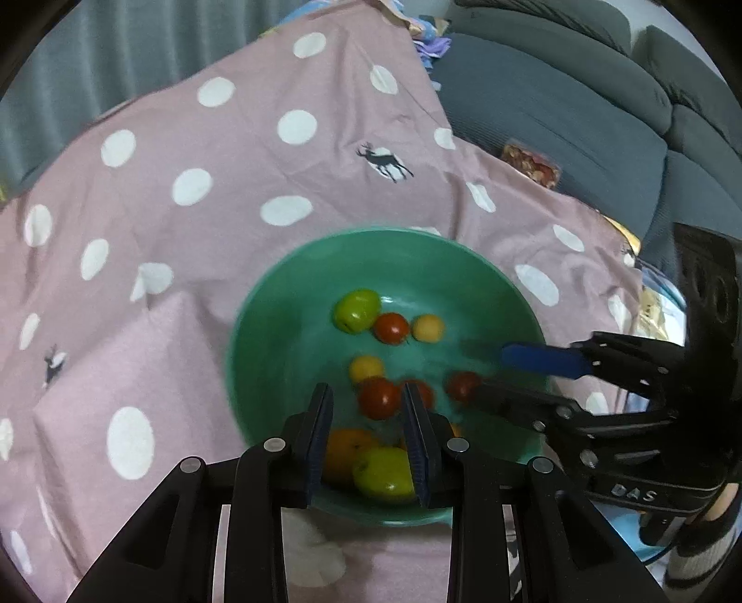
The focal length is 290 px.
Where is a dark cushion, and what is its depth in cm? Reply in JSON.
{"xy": [498, 93], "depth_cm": 43.8}
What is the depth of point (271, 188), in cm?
37.7
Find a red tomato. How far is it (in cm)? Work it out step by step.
Position in the image: (380, 398)
Endpoints: (379, 376), (379, 420)
Span in the image = 420 - 376 = 44 px
Real span ~ 3.1 cm
Depth = focal length * real span / span in the image = 290 * 3.1 / 44 = 20.4 cm
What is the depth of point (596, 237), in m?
0.412
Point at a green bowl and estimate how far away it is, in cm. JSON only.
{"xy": [287, 344], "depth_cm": 22.6}
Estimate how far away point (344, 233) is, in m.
0.217
